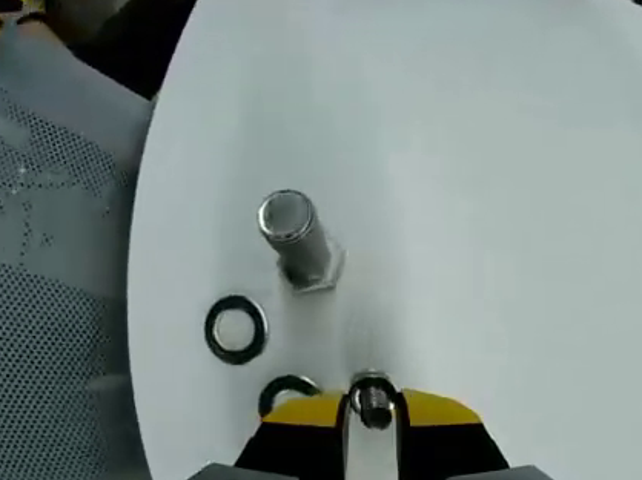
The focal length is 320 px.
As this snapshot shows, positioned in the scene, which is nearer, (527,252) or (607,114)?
(527,252)

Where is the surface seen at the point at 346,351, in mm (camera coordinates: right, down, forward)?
(12, 56, 155)

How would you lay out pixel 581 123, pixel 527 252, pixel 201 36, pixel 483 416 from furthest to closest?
pixel 201 36
pixel 581 123
pixel 527 252
pixel 483 416

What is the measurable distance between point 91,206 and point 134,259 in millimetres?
58

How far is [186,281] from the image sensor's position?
176 millimetres

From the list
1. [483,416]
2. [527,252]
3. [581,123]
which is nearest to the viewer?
[483,416]

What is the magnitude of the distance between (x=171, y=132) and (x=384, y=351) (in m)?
0.206

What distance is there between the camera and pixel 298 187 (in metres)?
0.185

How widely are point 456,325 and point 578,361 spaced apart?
0.276ft

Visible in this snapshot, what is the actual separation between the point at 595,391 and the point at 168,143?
32.9cm

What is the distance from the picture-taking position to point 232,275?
0.174 m

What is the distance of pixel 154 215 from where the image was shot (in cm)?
19.3

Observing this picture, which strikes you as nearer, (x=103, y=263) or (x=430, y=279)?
(x=430, y=279)

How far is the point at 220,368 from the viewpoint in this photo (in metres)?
0.159

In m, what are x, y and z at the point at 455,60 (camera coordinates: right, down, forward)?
(0.099, -0.140, 0.207)

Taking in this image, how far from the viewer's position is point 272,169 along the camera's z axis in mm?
192

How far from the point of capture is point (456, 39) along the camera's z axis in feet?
0.706

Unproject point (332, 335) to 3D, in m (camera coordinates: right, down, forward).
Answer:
(0.005, 0.048, 0.158)

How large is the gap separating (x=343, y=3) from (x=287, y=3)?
54 millimetres

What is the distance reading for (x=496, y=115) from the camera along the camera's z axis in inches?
7.40

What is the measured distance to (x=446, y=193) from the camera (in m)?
0.174

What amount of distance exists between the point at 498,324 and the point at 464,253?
0.141 ft

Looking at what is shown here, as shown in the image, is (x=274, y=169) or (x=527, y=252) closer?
(x=527, y=252)
